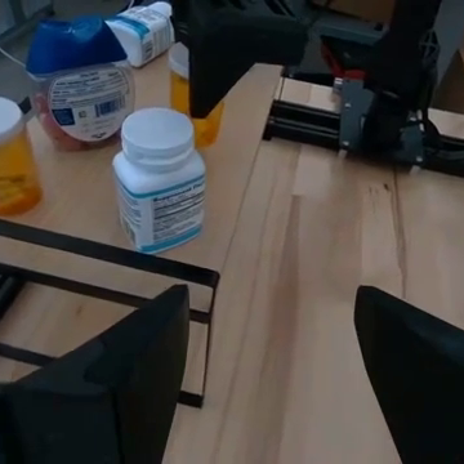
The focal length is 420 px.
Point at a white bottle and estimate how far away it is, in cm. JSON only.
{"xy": [156, 163], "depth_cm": 22.3}
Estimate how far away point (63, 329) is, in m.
0.39
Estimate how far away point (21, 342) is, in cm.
37.7
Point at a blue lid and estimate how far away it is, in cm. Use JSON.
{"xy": [74, 44], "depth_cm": 28.2}
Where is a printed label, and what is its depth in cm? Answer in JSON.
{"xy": [90, 97], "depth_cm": 30.5}
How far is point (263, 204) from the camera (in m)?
0.53
